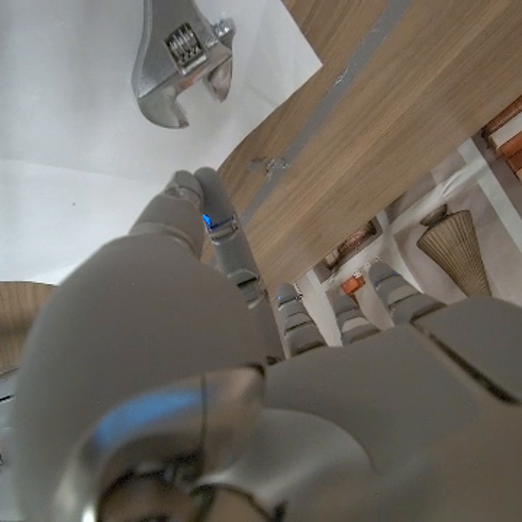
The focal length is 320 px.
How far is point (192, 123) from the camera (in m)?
0.21
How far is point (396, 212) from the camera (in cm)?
50.5
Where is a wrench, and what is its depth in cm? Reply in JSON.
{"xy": [177, 61], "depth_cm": 16.7}
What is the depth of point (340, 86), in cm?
24.3
